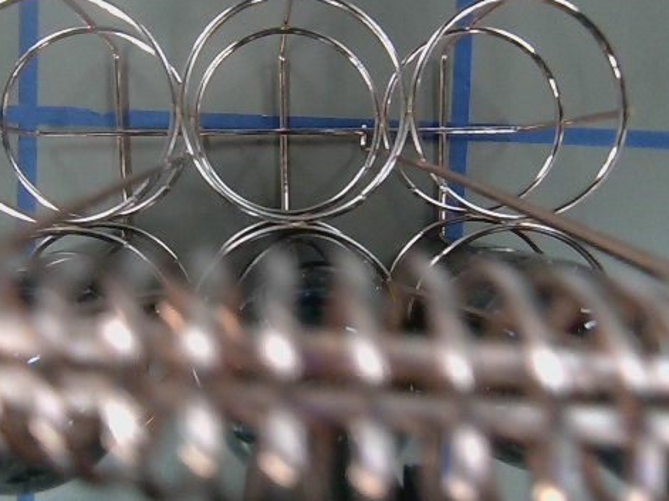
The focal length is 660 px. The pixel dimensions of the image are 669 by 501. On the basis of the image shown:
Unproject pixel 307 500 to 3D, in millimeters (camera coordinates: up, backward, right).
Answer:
(-51, -133, -6)

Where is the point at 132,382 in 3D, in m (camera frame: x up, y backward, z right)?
(-0.026, -0.127, -0.040)

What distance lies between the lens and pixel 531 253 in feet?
1.243

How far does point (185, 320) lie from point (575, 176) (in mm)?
305

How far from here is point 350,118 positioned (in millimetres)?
365

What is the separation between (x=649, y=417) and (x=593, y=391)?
0.039 feet

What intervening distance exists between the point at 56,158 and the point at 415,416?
0.286 meters

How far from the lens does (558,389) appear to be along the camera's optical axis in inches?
5.45

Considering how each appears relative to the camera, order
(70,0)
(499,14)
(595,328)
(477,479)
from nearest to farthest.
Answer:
(477,479) < (595,328) < (70,0) < (499,14)

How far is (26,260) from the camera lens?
35.2 cm

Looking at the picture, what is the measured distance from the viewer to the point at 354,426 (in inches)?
5.10

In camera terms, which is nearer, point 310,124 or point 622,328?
point 622,328

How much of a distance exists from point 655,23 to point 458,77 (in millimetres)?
116

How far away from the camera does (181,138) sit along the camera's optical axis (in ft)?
1.167

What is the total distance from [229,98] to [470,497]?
0.864 ft

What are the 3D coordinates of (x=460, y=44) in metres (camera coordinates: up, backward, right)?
(0.114, -0.367, 0.069)

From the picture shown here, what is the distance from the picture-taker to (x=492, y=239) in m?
0.377

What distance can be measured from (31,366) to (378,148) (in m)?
0.268

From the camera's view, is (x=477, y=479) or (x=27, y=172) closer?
(x=477, y=479)

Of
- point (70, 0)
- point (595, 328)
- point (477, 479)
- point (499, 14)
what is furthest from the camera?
point (499, 14)

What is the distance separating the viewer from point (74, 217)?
352mm

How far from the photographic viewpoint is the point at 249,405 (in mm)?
124
